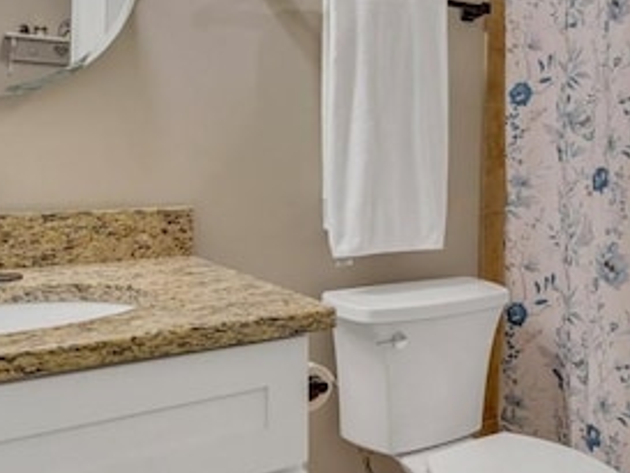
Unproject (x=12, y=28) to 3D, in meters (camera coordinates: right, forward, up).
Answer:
(-0.55, 1.38, 0.40)

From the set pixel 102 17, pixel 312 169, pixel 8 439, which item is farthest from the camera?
pixel 312 169

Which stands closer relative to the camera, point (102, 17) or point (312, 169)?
point (102, 17)

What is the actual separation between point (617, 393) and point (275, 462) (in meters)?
0.89

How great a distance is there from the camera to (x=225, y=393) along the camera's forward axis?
98 centimetres

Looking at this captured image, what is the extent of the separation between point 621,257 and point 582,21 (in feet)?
1.90

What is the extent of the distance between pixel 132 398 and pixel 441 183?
102cm

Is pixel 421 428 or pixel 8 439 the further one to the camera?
pixel 421 428

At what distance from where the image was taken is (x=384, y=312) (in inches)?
58.8

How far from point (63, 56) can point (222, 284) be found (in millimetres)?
581

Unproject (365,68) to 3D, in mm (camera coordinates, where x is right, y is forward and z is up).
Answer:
(124, 1598, 401)

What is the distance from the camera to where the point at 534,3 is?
5.57 ft

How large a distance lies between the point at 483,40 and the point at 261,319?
4.05 feet

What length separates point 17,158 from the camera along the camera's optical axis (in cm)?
141

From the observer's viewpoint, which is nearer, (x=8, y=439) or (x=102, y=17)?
(x=8, y=439)

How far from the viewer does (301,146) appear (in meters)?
1.66

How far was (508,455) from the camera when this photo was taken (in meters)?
1.47

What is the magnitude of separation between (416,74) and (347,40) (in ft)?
0.68

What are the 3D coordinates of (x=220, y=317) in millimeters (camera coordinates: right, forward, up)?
(-118, 988, -104)

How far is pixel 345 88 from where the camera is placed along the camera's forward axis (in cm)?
160

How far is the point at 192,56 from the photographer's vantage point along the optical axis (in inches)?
60.0

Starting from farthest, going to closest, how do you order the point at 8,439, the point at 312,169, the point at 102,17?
the point at 312,169, the point at 102,17, the point at 8,439

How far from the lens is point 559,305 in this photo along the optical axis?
67.1 inches
